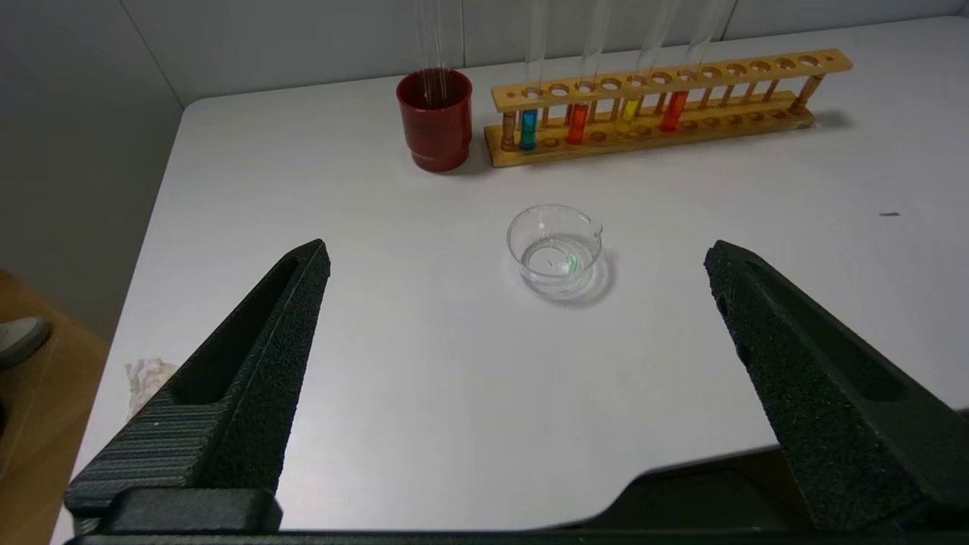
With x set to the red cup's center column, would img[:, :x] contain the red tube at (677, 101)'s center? No
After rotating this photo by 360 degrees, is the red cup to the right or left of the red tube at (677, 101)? Left
